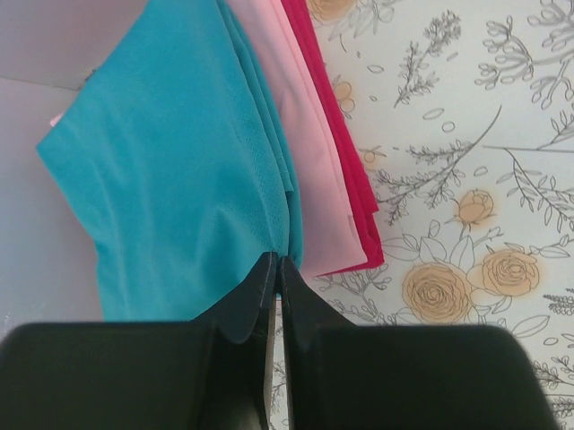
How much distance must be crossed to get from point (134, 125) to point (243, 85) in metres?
0.101

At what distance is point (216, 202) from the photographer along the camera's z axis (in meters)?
0.203

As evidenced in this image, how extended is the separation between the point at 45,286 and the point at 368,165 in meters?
0.295

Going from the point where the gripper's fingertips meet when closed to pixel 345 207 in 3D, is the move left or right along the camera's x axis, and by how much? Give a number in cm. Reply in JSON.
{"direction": "right", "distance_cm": 3.9}

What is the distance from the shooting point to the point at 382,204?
22.2cm

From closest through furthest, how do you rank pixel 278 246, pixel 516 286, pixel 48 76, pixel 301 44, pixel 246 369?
pixel 246 369 < pixel 278 246 < pixel 516 286 < pixel 301 44 < pixel 48 76

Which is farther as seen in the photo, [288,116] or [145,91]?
[145,91]

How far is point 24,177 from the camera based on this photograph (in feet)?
1.056

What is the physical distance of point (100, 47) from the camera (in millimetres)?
327

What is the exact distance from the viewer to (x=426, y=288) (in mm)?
214

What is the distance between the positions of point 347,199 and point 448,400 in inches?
6.94

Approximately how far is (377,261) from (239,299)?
0.458 ft

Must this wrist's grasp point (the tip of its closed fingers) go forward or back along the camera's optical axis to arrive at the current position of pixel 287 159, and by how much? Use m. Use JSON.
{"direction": "forward", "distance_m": 0.035}

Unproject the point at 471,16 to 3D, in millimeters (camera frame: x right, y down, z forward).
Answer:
(102, -108, 185)

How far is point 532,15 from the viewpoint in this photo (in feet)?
0.564

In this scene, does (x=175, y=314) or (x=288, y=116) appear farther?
(x=175, y=314)

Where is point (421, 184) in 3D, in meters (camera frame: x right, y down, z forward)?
(0.084, -0.020, 0.209)

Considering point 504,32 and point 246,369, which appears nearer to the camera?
point 246,369

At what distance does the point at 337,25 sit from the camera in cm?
22.4

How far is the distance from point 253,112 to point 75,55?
9.95 inches

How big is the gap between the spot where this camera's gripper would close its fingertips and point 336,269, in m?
0.067

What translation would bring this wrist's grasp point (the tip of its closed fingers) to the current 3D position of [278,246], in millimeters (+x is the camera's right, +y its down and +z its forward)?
(1, -5, 14)

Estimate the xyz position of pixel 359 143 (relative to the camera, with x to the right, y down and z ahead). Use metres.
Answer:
(0.051, -0.048, 0.225)

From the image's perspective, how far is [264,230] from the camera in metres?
0.174

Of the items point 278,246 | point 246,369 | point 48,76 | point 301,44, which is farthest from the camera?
point 48,76

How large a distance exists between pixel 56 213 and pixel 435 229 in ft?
1.095

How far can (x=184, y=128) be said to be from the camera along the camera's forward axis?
21.8 centimetres
